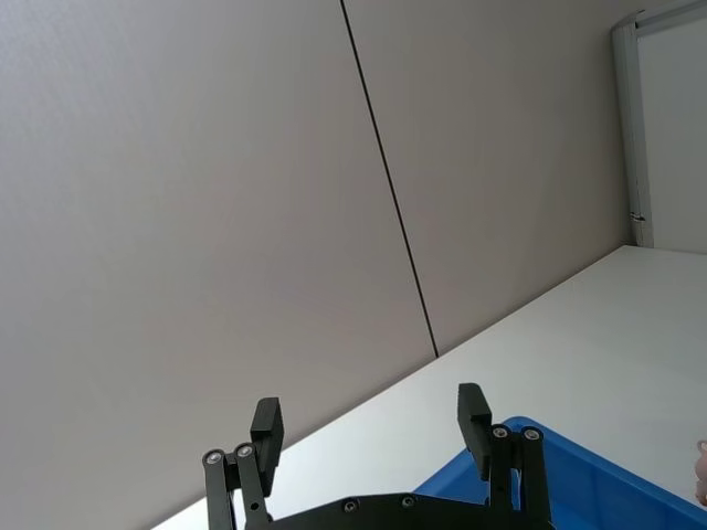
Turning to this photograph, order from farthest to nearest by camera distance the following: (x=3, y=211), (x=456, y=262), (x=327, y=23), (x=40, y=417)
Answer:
1. (x=456, y=262)
2. (x=327, y=23)
3. (x=40, y=417)
4. (x=3, y=211)

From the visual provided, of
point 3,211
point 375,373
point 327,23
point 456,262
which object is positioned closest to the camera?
point 3,211

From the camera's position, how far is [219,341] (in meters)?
0.463

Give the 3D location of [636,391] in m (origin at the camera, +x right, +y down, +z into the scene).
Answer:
(0.287, 0.136, 0.440)

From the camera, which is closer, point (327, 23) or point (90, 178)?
point (90, 178)

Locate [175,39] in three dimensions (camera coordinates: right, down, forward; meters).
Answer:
(-0.170, -0.206, 0.406)

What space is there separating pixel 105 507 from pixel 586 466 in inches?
17.35

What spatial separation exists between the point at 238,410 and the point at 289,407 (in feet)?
0.201

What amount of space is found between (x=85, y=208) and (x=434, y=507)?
1.298 feet

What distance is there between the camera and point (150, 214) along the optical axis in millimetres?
417

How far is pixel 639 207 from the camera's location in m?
0.731

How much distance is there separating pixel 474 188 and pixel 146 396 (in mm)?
472

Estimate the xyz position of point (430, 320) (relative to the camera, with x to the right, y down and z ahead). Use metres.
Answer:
(0.102, 0.085, 0.595)

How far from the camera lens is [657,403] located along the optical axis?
1.374 feet

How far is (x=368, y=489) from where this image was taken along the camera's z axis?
1.374 ft

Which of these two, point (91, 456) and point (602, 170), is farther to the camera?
point (602, 170)

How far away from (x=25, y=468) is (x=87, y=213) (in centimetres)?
23.8

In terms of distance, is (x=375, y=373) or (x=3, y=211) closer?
(x=3, y=211)

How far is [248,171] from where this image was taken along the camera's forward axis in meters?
0.455

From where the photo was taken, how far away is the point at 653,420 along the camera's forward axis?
0.402 m

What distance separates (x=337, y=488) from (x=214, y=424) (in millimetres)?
149

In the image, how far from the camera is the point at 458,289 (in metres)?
0.611

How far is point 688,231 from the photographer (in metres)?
0.675
